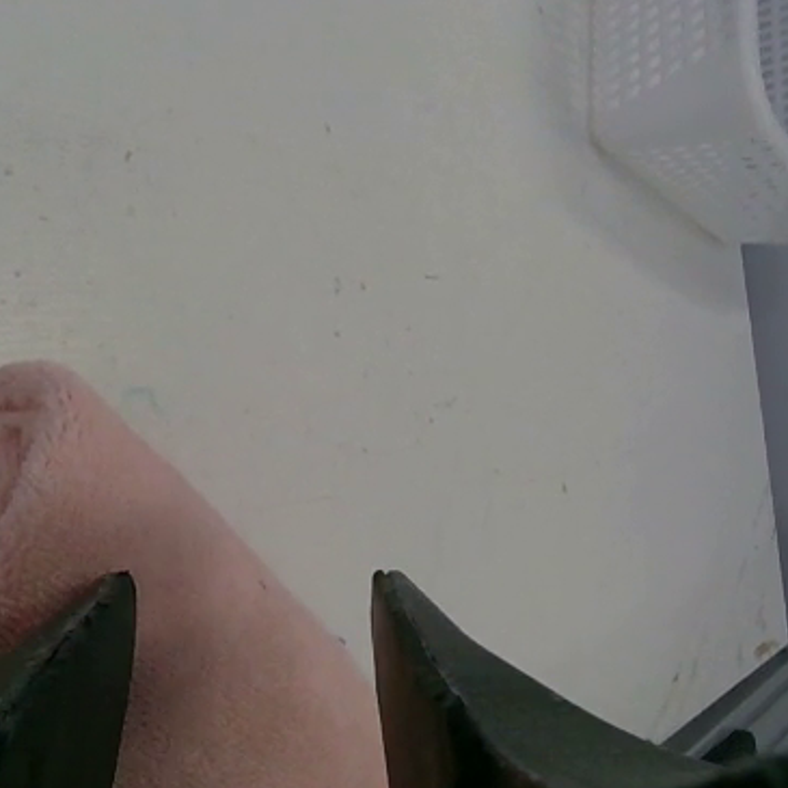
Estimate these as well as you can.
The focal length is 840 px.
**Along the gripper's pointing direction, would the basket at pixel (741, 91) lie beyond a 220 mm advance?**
yep

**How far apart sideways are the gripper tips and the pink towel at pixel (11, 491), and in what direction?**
left: 0.036 m

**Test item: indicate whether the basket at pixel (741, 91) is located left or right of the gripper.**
right

